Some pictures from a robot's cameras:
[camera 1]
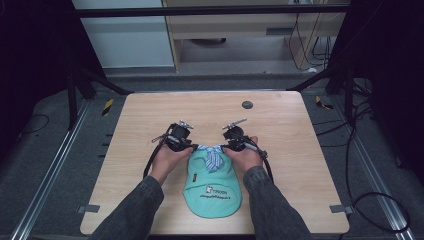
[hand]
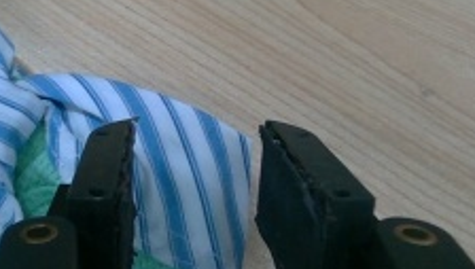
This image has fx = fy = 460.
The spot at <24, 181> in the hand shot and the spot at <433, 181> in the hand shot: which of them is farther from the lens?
The more distant is the spot at <433, 181> in the hand shot.
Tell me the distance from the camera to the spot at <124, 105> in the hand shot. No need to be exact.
Close to 4 inches.
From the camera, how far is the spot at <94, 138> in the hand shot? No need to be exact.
The depth is 3 inches.
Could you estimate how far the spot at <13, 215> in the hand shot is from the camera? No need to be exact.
That's 4 inches.
